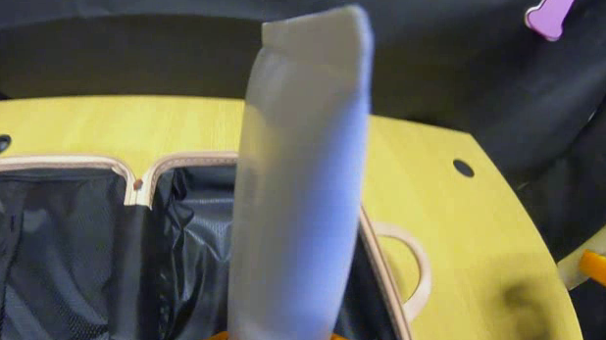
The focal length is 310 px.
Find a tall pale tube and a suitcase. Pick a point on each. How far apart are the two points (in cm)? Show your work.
Tall pale tube: at (297, 208), depth ≈ 7.3 cm
Suitcase: at (47, 275), depth ≈ 19.8 cm
Difference across the image ≈ 20.8 cm
Depth difference = 19.8 - 7.3 = 12.5 cm
Distance = sqrt(difference across the image^2 + depth difference^2) = sqrt(20.8^2 + 12.5^2) = 24.3 cm
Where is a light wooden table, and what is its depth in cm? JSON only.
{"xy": [497, 236], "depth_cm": 42.8}
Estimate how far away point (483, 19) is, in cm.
35.5
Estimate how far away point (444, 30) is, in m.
0.38
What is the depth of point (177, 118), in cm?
44.3
